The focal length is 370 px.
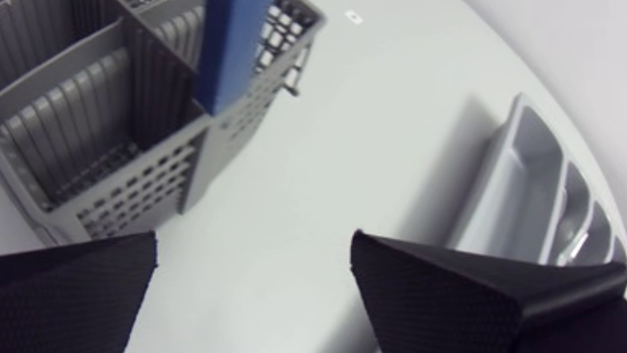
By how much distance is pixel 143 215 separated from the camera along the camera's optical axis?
0.548 ft

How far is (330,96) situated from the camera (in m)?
0.31

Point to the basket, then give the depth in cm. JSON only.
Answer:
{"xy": [62, 100], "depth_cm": 14.2}

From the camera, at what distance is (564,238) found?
33.3cm

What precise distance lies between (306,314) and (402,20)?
346 mm

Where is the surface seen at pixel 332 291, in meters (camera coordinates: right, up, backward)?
(0.014, -0.077, -0.238)

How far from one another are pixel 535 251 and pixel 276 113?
0.819 ft

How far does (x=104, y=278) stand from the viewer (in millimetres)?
75

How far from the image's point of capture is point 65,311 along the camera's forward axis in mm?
57

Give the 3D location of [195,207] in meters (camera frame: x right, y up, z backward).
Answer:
(-0.073, -0.020, -0.224)

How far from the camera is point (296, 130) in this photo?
27.8 cm

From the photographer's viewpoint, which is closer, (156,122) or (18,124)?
(18,124)

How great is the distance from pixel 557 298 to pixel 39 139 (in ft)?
0.65

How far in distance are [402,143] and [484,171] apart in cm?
8.3

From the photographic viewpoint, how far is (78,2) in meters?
0.16

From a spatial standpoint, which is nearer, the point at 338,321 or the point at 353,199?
the point at 338,321

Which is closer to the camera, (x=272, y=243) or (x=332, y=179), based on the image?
(x=272, y=243)

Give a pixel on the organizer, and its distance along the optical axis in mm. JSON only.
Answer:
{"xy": [535, 199], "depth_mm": 332}

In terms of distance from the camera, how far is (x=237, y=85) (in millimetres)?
130
